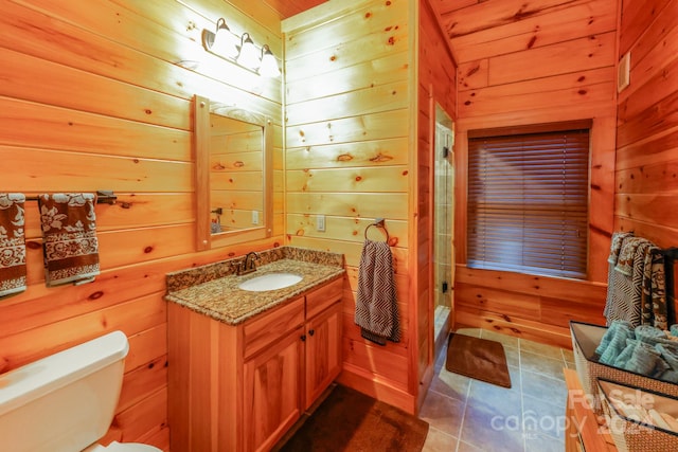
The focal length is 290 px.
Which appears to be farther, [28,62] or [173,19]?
[173,19]

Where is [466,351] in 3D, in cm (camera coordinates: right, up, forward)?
(109, -108, 248)

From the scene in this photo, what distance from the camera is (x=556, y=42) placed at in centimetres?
238

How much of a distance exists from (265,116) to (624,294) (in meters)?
2.25

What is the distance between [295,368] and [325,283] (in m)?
0.50

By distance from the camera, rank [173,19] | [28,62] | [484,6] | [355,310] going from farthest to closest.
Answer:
[484,6] → [355,310] → [173,19] → [28,62]

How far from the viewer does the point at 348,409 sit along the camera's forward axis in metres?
1.85

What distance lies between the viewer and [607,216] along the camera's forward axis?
227cm

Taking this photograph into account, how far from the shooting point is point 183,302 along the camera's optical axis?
1.38 m

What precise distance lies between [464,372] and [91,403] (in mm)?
2236

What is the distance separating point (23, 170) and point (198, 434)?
1302 mm

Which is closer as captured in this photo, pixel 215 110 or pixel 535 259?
pixel 215 110

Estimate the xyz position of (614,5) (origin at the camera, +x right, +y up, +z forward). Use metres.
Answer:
(2.07, 1.65, 2.18)

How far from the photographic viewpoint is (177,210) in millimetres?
1501

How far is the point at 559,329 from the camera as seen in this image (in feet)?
8.26

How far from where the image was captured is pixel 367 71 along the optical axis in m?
1.82

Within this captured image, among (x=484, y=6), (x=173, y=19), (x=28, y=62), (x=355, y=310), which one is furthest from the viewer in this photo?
(x=484, y=6)

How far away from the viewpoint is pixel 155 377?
142 cm

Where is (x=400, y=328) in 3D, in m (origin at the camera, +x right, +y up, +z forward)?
(0.39, -0.64, 1.82)

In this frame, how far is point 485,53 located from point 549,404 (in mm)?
2820

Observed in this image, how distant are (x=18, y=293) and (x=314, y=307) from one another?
121cm

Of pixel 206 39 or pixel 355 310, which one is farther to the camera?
pixel 355 310

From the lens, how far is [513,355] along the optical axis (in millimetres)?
2426
